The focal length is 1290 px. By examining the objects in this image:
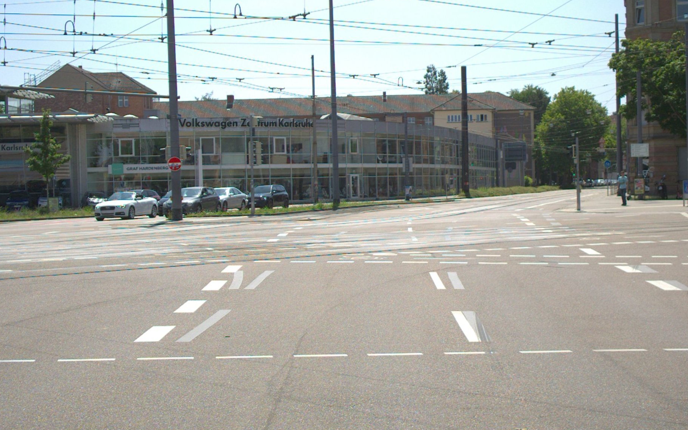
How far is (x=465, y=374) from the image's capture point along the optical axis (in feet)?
35.1

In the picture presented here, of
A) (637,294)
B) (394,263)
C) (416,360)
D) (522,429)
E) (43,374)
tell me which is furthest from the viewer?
(394,263)

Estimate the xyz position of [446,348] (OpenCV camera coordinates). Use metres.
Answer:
(0.99, 1.28, 12.47)

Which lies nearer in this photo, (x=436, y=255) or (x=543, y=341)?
(x=543, y=341)

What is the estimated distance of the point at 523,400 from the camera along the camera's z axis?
30.8ft

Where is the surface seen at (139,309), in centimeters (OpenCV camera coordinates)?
(-259, 118, 1627)

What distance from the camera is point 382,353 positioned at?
12166mm

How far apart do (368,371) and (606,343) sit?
10.5 feet

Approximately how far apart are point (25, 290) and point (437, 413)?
11025mm

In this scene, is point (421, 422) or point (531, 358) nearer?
point (421, 422)

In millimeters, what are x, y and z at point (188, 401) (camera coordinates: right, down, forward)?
(-1123, 1338, 9296)

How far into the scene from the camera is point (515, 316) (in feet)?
50.1

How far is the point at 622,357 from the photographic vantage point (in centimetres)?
1177

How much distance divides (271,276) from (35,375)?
10.3 meters

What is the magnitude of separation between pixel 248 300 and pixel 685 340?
6255 millimetres

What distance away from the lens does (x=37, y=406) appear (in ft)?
30.0

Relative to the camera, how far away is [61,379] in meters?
10.5

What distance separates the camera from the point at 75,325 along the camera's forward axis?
1443cm

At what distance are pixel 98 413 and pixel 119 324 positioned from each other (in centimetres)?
580

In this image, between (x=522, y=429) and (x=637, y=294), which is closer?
(x=522, y=429)

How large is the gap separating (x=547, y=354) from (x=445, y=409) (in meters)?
3.22

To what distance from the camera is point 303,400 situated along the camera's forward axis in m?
9.39

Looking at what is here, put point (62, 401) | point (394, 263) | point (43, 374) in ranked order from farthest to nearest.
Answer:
point (394, 263), point (43, 374), point (62, 401)
